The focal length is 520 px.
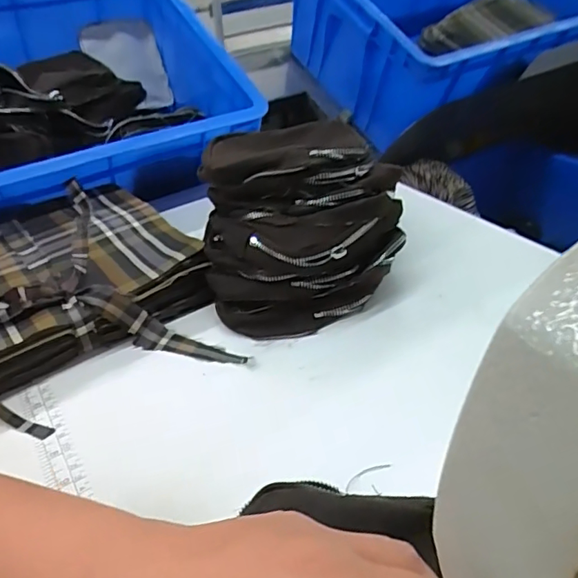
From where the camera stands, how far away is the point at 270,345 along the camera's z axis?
405 millimetres

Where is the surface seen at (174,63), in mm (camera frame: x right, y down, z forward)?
(-175, -344, 783)

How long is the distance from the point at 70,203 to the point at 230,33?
74.4cm

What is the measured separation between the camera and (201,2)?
1.566 metres

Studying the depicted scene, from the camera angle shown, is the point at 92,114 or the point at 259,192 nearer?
the point at 259,192

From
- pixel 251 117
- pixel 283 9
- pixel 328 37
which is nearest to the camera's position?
pixel 251 117

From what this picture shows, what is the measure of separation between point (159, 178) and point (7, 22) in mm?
367

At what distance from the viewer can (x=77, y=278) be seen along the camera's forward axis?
1.384 ft

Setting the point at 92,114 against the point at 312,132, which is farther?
the point at 92,114

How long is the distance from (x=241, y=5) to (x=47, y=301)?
90.7 centimetres

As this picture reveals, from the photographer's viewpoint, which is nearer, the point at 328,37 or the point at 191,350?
the point at 191,350

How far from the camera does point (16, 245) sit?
1.542 feet

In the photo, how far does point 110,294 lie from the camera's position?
1.324 feet

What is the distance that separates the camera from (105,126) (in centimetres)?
66.7

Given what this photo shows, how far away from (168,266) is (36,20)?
563 mm

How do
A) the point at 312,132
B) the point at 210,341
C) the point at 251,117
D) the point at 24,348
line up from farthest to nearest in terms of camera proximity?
the point at 251,117 → the point at 312,132 → the point at 210,341 → the point at 24,348

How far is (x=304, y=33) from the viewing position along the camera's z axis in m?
0.954

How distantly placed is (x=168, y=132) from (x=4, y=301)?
0.274 m

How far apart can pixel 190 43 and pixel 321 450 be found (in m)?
0.643

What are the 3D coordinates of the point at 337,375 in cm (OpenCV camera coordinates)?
(3.5, 6.3, 37.4)

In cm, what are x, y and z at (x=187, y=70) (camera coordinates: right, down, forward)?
(-15.5, -33.5, 78.7)

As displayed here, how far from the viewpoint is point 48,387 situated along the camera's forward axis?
381 mm

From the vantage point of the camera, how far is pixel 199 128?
600 mm
